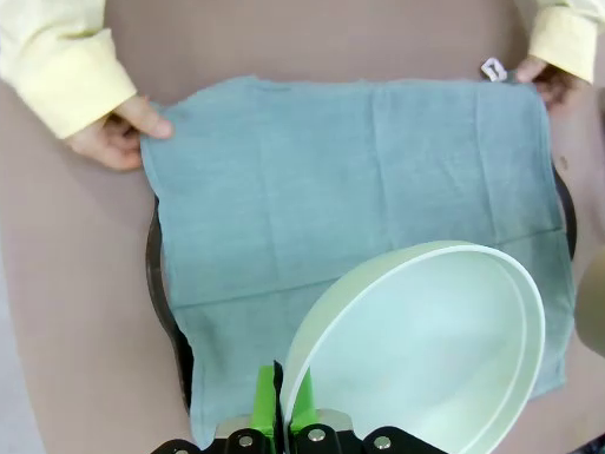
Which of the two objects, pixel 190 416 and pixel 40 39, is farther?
pixel 190 416

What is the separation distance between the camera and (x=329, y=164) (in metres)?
0.392

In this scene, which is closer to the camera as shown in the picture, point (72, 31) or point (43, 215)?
point (72, 31)

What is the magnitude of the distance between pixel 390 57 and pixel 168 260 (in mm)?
304

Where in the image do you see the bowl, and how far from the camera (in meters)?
(426, 336), 0.182 meters

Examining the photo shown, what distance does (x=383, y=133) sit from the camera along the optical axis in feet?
1.329

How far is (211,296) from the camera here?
36.6 centimetres

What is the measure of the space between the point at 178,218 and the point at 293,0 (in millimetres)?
253

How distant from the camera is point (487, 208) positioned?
42.5cm

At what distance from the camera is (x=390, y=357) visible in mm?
180

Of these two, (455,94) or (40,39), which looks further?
(455,94)

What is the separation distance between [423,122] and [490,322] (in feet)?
0.916

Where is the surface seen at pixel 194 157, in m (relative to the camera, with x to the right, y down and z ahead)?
(-0.095, -0.062, 0.364)

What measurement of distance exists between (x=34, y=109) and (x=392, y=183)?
1.073 ft

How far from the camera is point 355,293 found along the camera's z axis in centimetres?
14.4

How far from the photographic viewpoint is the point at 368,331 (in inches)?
6.86

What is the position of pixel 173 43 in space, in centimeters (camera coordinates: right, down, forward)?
(-12.1, -17.8, 37.3)

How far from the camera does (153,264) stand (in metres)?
0.360
